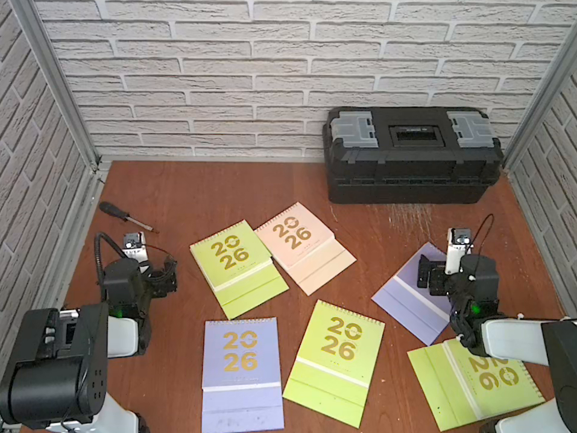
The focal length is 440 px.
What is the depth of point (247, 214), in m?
1.11
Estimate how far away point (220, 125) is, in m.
1.19
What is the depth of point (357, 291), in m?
0.98
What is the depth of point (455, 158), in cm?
101.1
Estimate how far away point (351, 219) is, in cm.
110.5
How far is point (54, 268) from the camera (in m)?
1.06
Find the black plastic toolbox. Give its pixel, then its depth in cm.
(373, 154), 101.4 cm
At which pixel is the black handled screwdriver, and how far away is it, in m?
(110, 209), 1.109 m
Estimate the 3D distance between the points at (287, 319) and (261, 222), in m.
0.26
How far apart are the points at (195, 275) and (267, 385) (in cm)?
29.8
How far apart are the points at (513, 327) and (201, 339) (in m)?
0.58
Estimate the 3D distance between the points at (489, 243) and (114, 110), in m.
1.01
